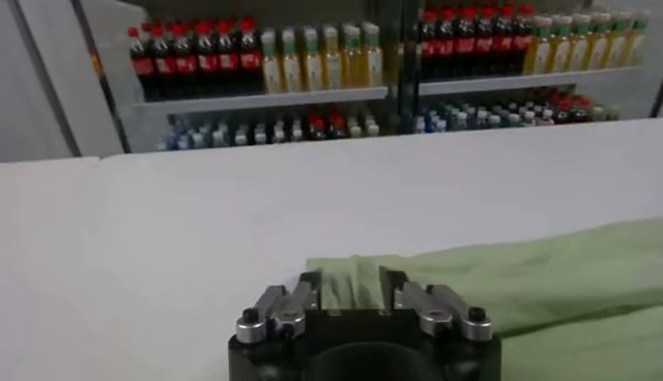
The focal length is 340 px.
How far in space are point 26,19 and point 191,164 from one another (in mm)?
1664

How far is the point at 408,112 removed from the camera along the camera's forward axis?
119.6 centimetres

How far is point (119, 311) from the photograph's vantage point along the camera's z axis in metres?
0.291

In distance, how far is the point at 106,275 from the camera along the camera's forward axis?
32.7 centimetres

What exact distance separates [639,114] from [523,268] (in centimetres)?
154.7

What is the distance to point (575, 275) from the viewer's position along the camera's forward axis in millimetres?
281

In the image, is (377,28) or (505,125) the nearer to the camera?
(377,28)

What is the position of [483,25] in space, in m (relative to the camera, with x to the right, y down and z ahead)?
(0.525, -0.596, 1.193)

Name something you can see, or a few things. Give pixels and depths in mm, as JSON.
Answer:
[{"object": "white table", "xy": [188, 228], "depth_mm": 383}, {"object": "green shirt", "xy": [498, 285], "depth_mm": 276}]

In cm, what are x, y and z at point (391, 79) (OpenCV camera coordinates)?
(19.7, -40.1, 118.8)

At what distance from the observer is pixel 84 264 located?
34.1 centimetres

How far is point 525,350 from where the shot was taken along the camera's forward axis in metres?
0.241

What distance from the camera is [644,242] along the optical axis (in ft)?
1.038

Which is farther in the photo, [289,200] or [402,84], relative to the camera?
[402,84]

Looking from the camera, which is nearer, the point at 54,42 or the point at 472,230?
the point at 472,230

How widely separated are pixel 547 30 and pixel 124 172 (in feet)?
4.581

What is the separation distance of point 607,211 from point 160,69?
1.242 metres

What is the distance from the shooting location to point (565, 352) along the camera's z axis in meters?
0.238
